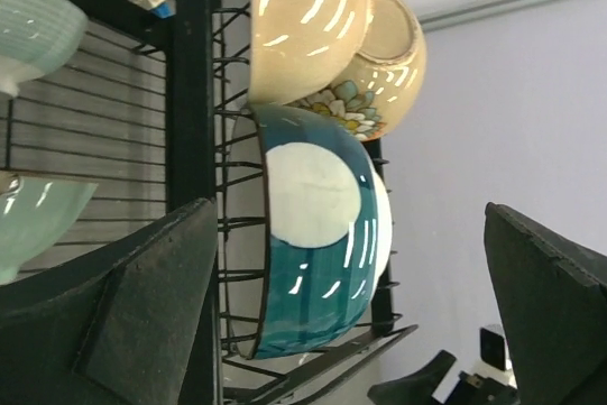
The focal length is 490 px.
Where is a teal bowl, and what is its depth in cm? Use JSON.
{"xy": [302, 241], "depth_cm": 17.2}
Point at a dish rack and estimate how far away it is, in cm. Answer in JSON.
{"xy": [140, 84], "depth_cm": 48.1}
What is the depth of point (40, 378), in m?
0.06
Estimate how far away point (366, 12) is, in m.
0.23
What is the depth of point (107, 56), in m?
0.45
